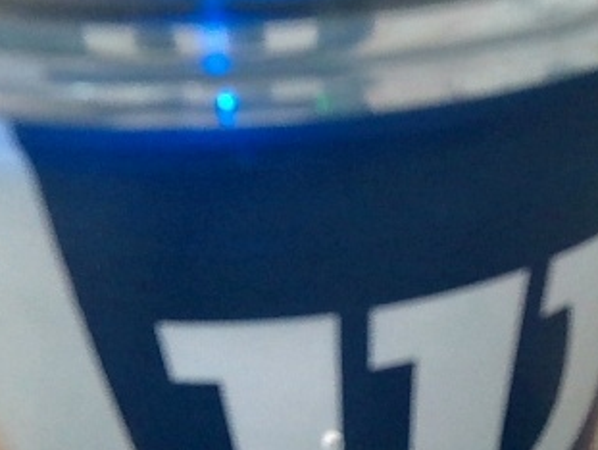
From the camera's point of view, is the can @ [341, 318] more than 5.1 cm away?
yes
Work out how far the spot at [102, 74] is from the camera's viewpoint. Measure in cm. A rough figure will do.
About 6 cm from the camera.
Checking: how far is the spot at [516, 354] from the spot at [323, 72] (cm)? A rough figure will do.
Somewhere around 4 cm.
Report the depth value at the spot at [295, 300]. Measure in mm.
About 71 mm from the camera.
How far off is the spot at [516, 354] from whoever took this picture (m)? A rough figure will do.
0.08 m, roughly.
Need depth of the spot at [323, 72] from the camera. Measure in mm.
Approximately 70 mm.
